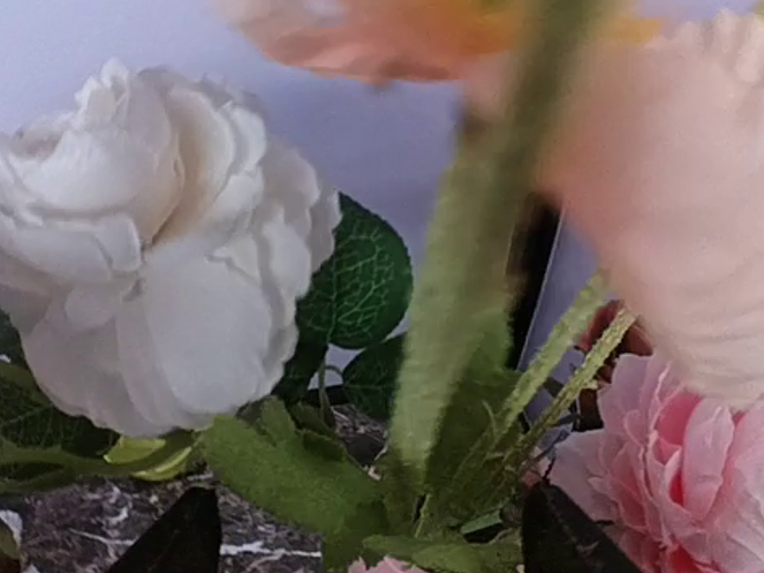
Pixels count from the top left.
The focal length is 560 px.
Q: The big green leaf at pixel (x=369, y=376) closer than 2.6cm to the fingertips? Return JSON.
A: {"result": false}
